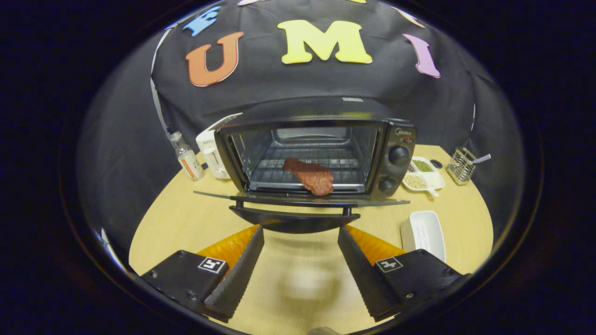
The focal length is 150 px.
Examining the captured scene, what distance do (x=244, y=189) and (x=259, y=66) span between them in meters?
0.535

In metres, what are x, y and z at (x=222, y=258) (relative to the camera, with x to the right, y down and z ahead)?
(-0.056, 0.072, 0.075)

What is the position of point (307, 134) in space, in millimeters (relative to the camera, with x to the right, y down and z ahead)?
(17, -129, 463)

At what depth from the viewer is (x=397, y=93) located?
1.461ft

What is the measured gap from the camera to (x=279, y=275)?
177mm

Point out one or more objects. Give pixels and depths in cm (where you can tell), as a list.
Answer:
- small clear bottle (185, 156)
- oven door (301, 199)
- white oblong dish (423, 232)
- white appliance (212, 151): 32.5 cm
- toaster oven (316, 153): 40.2 cm
- white divided tray (423, 174): 31.9 cm

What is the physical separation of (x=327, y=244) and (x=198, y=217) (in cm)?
31.0

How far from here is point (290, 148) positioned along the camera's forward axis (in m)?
0.432

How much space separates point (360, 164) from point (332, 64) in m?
0.453

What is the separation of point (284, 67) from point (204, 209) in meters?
0.610

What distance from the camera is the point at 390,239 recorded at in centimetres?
21.1

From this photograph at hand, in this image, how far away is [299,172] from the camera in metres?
0.296

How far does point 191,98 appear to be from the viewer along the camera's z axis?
47.9 centimetres

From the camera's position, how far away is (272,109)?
290 millimetres

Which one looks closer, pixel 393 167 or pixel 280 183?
pixel 393 167

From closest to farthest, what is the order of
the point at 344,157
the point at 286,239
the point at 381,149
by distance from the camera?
the point at 381,149
the point at 286,239
the point at 344,157

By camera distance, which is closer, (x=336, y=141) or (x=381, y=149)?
(x=381, y=149)

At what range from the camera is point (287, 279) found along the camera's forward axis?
16.9 cm
